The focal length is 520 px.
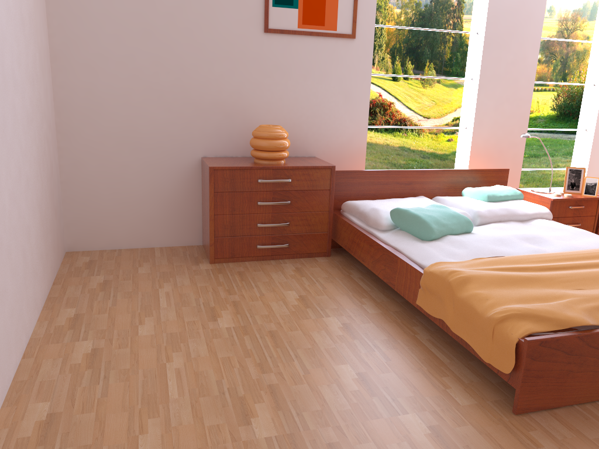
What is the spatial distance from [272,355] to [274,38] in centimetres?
218

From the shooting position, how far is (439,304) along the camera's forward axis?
230 cm

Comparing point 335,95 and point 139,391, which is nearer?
point 139,391

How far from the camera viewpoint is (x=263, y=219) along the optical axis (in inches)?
130

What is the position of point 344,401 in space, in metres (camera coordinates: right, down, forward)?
(0.16, 0.65, 1.90)

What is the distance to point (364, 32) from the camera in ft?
11.8

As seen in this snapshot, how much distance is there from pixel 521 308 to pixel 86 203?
267cm

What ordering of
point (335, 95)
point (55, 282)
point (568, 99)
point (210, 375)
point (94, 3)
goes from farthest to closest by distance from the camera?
1. point (568, 99)
2. point (335, 95)
3. point (94, 3)
4. point (55, 282)
5. point (210, 375)

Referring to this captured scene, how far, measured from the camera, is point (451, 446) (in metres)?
1.68

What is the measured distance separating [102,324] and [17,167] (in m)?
0.79

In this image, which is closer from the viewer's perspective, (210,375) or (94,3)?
(210,375)

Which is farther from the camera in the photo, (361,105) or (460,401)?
(361,105)

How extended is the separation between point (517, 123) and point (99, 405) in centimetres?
367

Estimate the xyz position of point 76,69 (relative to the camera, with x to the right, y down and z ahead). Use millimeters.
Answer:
(-1351, -939, 3149)

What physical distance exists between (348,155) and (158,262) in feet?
5.08

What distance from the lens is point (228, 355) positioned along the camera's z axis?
2.19 m

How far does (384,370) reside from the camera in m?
2.12

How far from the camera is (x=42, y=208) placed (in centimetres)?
267

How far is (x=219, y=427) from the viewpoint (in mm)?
1731

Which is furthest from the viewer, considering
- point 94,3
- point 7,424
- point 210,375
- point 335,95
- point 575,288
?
point 335,95

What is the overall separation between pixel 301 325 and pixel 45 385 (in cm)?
111

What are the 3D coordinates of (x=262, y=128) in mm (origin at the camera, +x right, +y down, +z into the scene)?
(-236, -611, 3293)

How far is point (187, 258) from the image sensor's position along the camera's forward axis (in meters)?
3.36
